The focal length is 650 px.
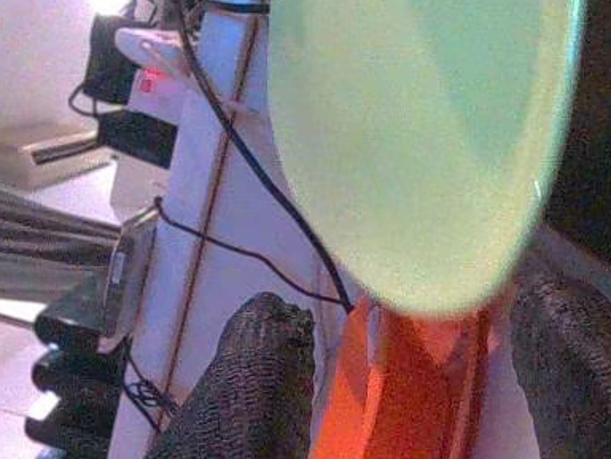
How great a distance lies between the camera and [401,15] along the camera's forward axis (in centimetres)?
23.0

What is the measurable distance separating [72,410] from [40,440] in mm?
47

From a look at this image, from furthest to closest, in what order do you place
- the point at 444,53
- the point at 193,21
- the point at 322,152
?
the point at 193,21
the point at 322,152
the point at 444,53

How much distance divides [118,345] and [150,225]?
11.5 centimetres

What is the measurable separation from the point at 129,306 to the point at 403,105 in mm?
393

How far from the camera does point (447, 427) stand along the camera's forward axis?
0.342 meters

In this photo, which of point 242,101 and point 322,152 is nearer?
point 322,152

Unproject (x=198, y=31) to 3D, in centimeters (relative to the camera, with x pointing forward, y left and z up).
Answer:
(52.1, 8.3, 15.3)

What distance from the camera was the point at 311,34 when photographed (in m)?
0.294

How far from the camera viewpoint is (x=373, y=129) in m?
0.244

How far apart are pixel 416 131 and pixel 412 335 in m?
0.170

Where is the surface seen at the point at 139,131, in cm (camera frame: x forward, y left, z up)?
(61.1, 15.2, 8.8)

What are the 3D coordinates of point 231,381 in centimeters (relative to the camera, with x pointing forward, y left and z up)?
(7.6, 0.9, -1.8)

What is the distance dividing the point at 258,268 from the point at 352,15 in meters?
0.332

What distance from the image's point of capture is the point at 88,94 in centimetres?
60.4

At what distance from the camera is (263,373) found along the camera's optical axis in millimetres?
78

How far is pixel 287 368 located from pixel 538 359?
0.112 feet

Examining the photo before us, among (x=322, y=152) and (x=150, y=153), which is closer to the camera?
(x=322, y=152)

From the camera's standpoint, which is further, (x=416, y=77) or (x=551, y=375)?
(x=416, y=77)

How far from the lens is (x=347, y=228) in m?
0.263

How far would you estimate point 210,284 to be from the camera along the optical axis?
57.7cm

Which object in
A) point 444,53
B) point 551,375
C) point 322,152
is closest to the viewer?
point 551,375

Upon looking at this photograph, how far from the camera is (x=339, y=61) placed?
0.269 metres
